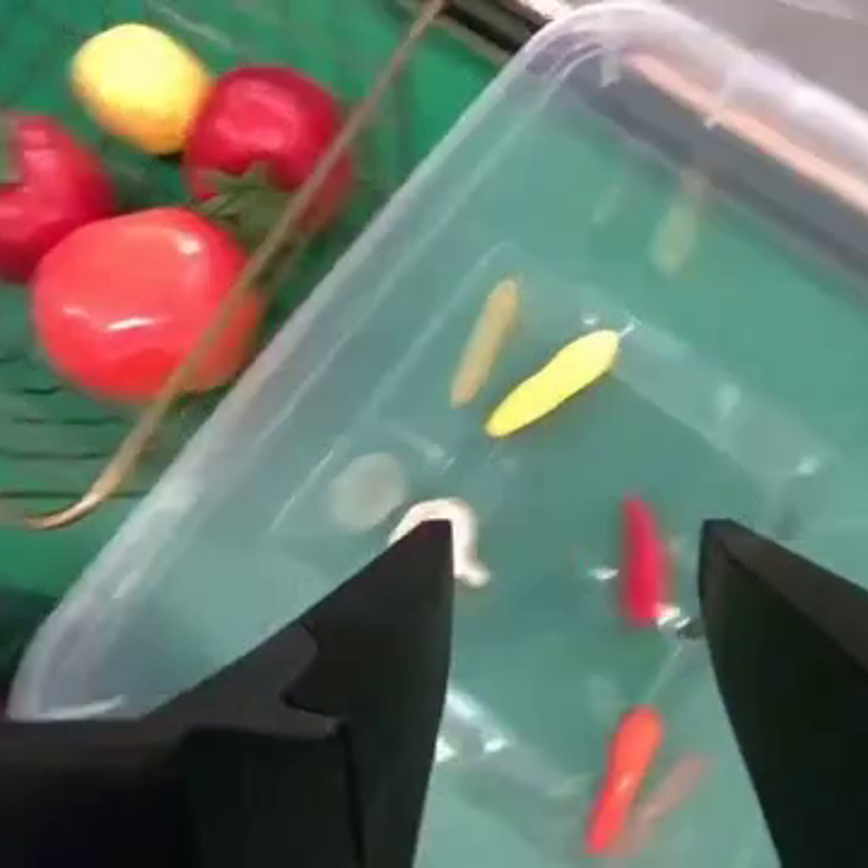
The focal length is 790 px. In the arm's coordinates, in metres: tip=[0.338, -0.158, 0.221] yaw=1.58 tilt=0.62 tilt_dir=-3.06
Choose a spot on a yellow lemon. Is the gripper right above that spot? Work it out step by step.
Yellow lemon: at (138, 83)
Where the gripper would land: (579, 617)
Gap right in the picture ≈ -0.184 m
Gap up in the picture ≈ 0.220 m
Picture right, in the arm's axes = (cos(yaw), sin(yaw)) = (cos(1.58), sin(1.58)) = (-0.009, 1.000)
Picture up, in the arm's axes = (-sin(yaw), cos(yaw)) = (-1.000, -0.009)
Move = gap right × picture right + gap up × picture up = -0.184 × (-0.009, 1.000) + 0.220 × (-1.000, -0.009) = (-0.218, -0.186) m
Target = tip + move = (0.338, -0.158) + (-0.218, -0.186) = (0.120, -0.344) m
Length of the move = √((-0.218)² + (-0.186)²) = 0.287 m
Lined up (within 0.02 m)? 0.287 ≥ 0.02, so no
